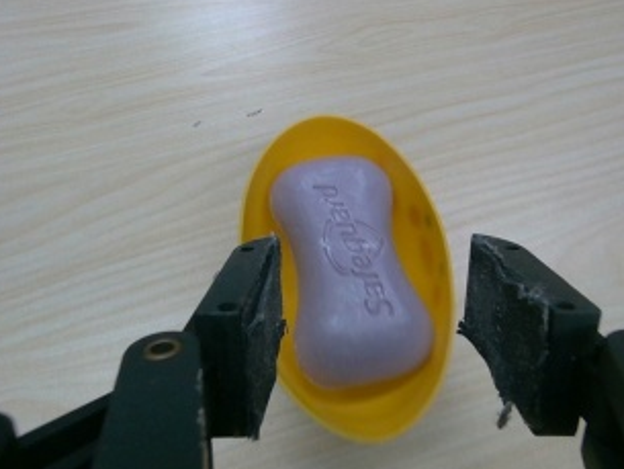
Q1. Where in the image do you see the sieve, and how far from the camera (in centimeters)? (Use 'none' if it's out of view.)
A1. none

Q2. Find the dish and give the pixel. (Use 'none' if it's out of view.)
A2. x=357, y=414

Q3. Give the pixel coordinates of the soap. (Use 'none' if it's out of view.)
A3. x=350, y=269

